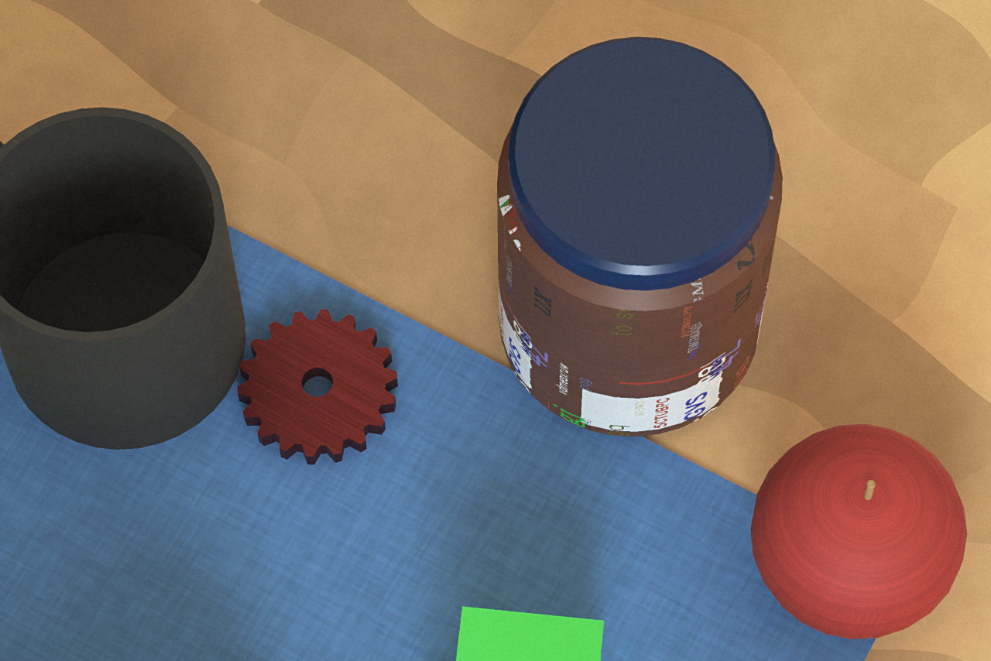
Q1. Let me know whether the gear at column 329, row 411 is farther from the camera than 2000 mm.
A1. no

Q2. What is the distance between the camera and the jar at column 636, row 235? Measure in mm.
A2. 976 mm

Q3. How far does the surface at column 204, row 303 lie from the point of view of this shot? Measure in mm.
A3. 1022 mm

